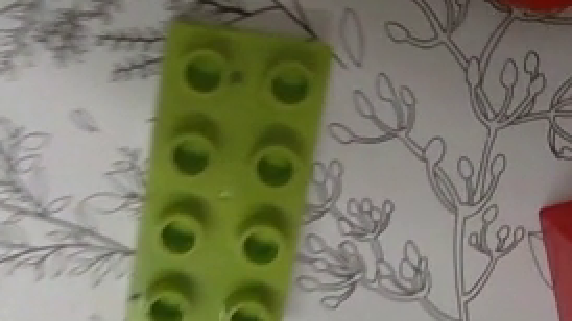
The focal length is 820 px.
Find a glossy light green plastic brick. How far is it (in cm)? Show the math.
Position in the image: (239, 94)
Endpoints: (148, 173), (305, 197)
Size in pixels = √((305 − 148)² + (197 − 173)²) = 159 px
True size ≈ 3.1 cm
Distance = focal length × true size / size in pixels = 820 × 3.1 / 159 = 16.0 cm
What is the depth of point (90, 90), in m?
0.164
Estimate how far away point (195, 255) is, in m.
0.160
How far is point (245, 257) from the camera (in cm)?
15.7
